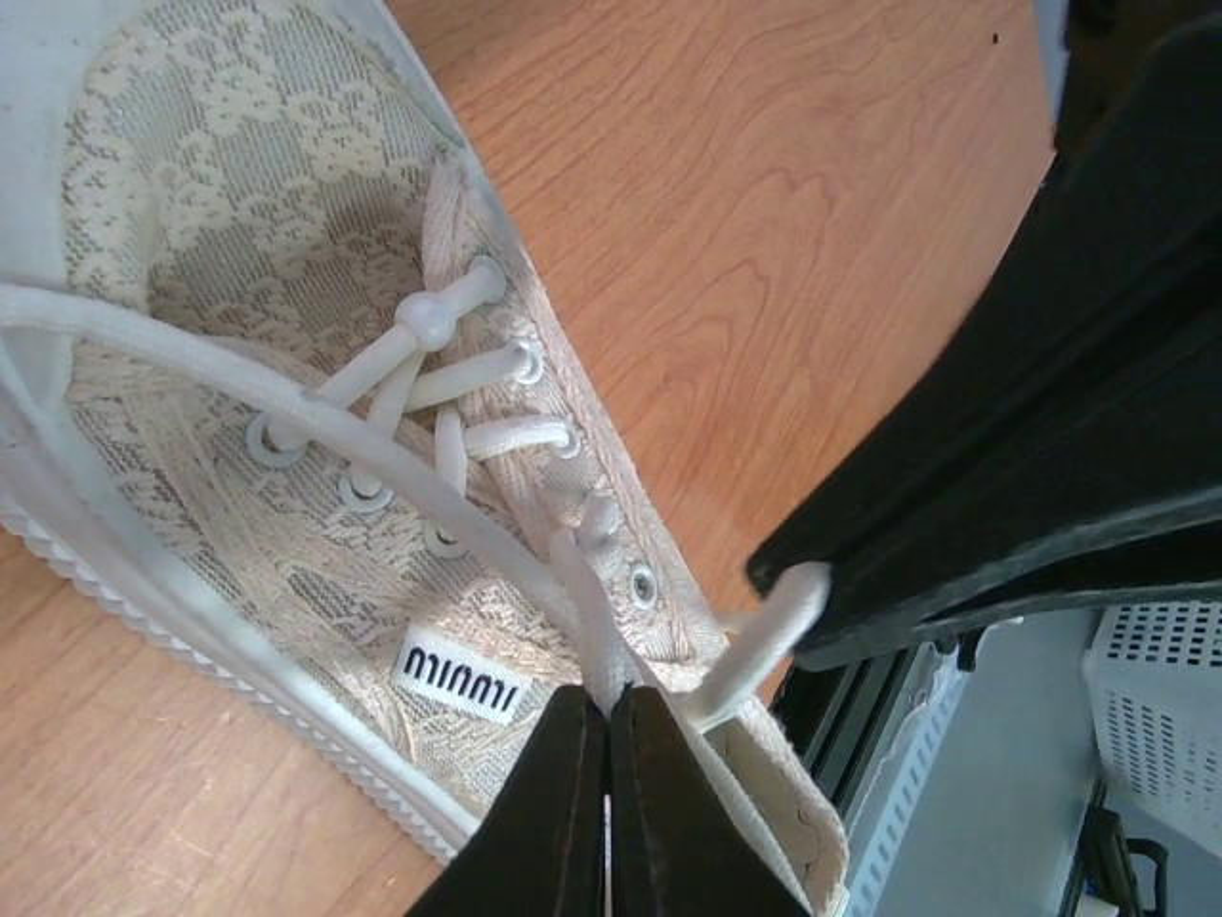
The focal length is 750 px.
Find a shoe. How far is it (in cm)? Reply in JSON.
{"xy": [264, 488], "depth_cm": 11.3}
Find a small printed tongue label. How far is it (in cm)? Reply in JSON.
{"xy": [440, 669], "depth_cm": 12.6}
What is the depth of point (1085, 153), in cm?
7.8
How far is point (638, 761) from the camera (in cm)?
7.2
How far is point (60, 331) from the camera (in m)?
0.092
